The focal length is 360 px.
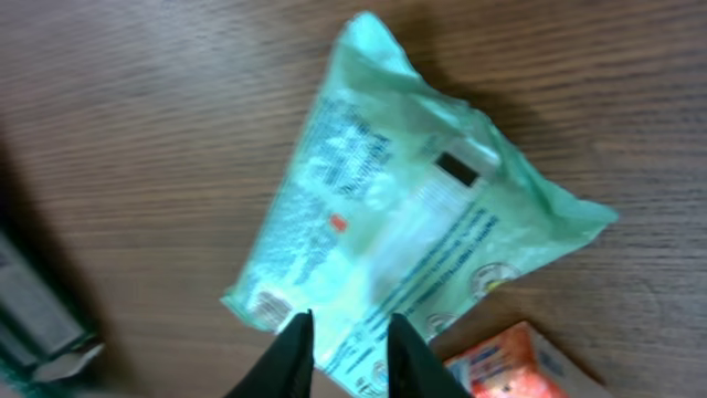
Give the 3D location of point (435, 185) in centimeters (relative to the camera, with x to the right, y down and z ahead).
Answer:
(2.1, -0.3, 8.6)

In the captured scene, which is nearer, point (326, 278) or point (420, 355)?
point (420, 355)

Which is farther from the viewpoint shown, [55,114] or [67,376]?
[67,376]

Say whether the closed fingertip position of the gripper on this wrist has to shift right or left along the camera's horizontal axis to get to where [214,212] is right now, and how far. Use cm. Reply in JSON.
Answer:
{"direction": "left", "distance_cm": 5.7}

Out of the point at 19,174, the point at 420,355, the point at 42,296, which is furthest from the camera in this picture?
the point at 42,296

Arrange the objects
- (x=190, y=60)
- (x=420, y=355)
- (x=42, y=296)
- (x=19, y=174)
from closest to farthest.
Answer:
(x=420, y=355) → (x=190, y=60) → (x=19, y=174) → (x=42, y=296)

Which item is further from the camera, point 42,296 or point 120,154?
point 42,296

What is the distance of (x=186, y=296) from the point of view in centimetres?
18.5

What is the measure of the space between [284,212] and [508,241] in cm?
6.4

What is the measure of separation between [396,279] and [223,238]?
89 mm

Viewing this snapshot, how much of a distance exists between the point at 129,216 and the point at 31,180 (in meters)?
0.056

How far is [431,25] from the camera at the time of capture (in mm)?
100

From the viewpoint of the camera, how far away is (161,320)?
0.658ft

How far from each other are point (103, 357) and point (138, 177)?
6.40 inches

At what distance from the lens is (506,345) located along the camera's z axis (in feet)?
0.432

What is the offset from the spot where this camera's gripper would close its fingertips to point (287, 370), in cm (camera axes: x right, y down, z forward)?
(-1.1, -0.4, -3.1)

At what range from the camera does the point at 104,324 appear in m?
0.219

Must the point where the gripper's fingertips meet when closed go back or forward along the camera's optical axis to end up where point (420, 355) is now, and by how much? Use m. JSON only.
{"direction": "back", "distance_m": 0.026}

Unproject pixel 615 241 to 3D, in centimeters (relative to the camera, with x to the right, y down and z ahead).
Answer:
(8.5, 1.4, 11.4)

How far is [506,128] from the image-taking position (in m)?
0.107

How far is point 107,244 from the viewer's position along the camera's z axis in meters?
0.182

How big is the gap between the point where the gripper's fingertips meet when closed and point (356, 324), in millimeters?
25

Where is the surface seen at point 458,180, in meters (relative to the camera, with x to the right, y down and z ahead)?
(0.026, -0.004, 0.085)

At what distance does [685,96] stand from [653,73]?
11mm

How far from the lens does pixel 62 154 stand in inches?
6.32

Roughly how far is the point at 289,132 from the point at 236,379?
16.1 cm

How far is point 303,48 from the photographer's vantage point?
111 mm
